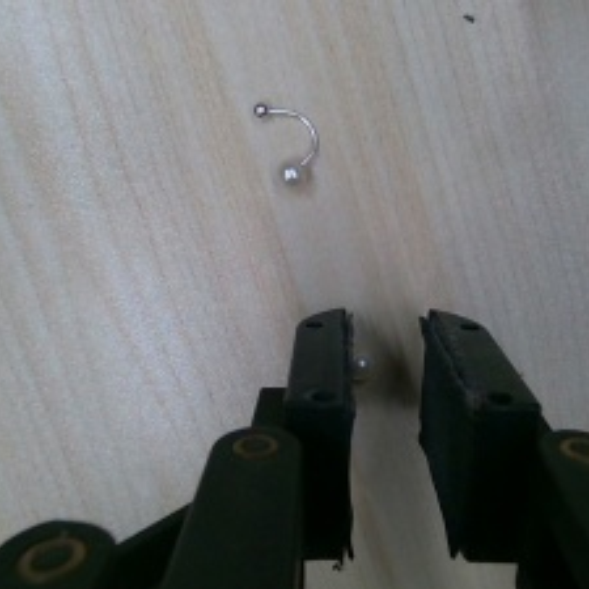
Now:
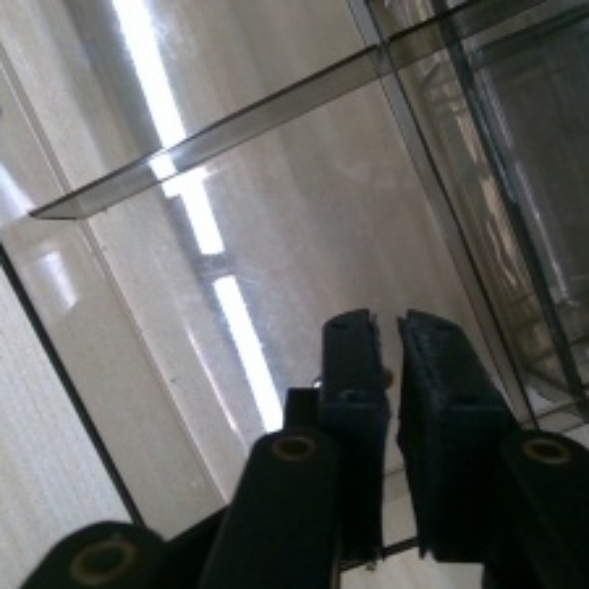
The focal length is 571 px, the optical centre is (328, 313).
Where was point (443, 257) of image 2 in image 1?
out of view
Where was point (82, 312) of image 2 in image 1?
out of view
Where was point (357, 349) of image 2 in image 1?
on the gripper
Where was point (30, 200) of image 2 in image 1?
out of view
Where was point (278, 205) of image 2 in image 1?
out of view
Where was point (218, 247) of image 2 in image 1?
out of view
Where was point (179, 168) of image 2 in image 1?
out of view
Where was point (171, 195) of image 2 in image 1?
out of view
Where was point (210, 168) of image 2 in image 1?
out of view
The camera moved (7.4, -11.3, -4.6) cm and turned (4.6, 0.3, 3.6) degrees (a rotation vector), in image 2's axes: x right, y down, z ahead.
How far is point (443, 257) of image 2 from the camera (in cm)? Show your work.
In image 1: out of view, so can't triangulate
Estimated depth ≈ 14.5 cm
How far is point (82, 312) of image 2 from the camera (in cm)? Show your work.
In image 1: out of view, so can't triangulate
Estimated depth ≈ 14.2 cm
